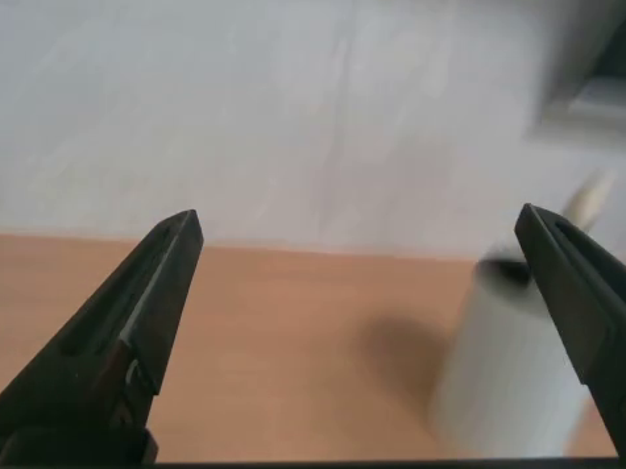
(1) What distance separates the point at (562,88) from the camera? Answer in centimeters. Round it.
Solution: 88 centimeters.
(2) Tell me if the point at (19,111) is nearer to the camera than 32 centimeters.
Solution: No.
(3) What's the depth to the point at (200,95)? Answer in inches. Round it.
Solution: 31 inches.
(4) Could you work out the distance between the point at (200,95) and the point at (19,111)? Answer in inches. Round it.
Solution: 12 inches.
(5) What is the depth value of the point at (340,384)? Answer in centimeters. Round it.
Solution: 54 centimeters.
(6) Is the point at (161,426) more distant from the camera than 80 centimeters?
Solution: No.
